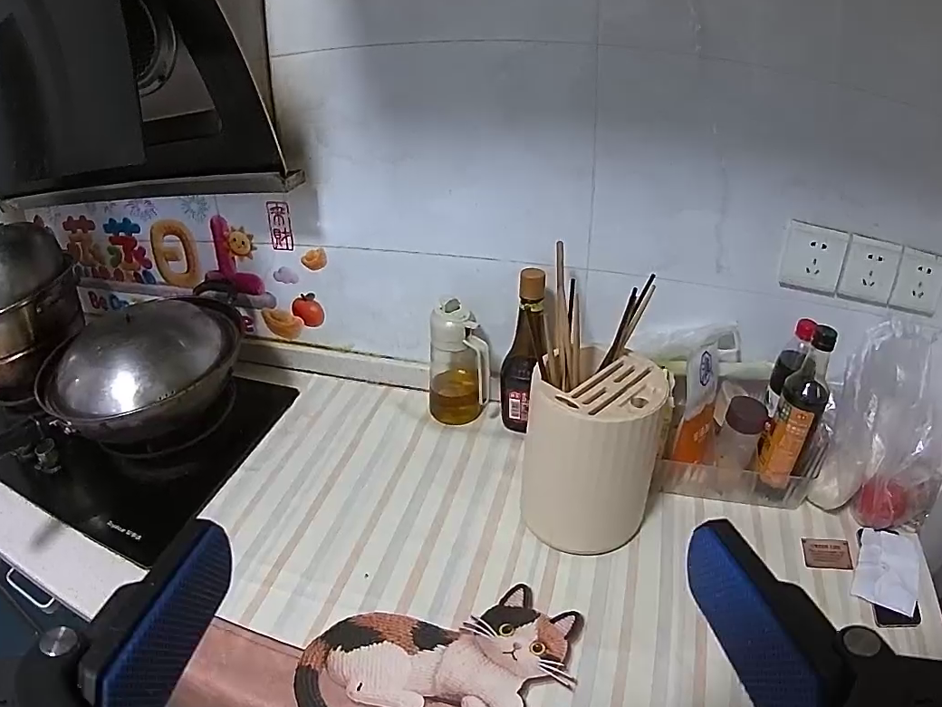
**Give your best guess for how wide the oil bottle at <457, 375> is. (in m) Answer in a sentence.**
Side to side, the width of the oil bottle at <457, 375> is about 0.094 meters.

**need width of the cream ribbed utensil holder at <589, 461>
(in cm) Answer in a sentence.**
The cream ribbed utensil holder at <589, 461> has a width of 15.7 centimeters.

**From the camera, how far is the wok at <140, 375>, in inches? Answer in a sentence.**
From where the picture was taken, the wok at <140, 375> is about 28.2 inches away.

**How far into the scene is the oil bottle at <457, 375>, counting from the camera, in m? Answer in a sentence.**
The distance between the lens and the oil bottle at <457, 375> is 0.845 meters.

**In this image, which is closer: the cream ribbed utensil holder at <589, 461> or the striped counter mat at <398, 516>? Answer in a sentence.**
Of the cream ribbed utensil holder at <589, 461> and the striped counter mat at <398, 516>, the one in front from the camera's view is the cream ribbed utensil holder.

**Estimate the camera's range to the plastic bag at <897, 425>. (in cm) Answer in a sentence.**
The estimated depth of the plastic bag at <897, 425> from the camera is 61.3 centimeters.

